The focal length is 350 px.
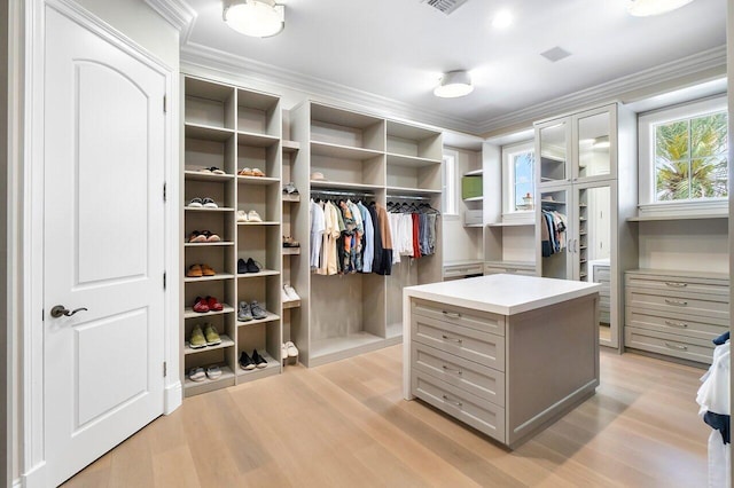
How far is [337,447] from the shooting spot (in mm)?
1975

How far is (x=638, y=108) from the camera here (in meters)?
3.61

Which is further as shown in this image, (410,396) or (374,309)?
(374,309)

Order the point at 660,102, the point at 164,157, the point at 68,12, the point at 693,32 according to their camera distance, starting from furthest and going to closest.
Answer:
the point at 660,102, the point at 693,32, the point at 164,157, the point at 68,12

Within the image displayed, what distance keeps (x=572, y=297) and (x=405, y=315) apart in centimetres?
111

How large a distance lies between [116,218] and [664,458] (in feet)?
10.9

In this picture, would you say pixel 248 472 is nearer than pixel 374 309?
Yes

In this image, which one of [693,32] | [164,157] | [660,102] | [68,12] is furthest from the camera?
[660,102]

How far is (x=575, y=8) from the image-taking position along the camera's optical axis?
98.0 inches

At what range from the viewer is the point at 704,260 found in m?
3.38

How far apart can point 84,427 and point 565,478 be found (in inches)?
97.8

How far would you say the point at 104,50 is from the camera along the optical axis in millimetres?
1936

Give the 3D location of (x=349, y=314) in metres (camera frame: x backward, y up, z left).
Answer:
(-3.95, -0.81, 0.20)

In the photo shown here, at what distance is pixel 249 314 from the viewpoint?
9.86 ft

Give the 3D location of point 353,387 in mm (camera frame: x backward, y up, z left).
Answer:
(-2758, -1149, 105)

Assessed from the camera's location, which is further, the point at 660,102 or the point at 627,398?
the point at 660,102

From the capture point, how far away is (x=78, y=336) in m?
1.82

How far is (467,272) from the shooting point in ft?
15.2

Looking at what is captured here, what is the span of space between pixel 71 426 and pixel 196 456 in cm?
64

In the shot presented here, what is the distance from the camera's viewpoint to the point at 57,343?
1711 mm

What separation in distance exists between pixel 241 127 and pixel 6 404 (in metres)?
2.58

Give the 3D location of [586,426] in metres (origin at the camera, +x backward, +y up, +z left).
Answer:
(-2.14, -1.14, -1.36)

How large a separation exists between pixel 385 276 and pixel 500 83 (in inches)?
97.6
